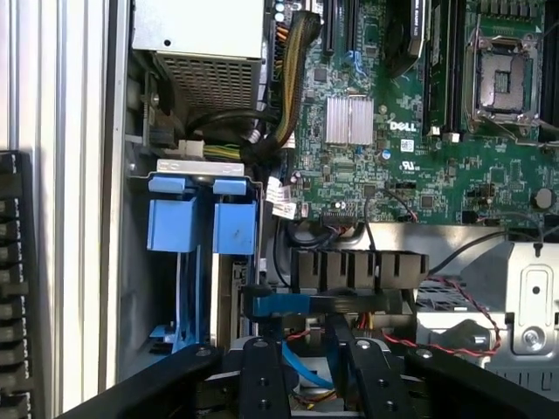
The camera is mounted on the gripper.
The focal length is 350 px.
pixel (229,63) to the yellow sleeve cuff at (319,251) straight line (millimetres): can't see any yellow sleeve cuff
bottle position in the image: not visible
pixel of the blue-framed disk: (234,229)
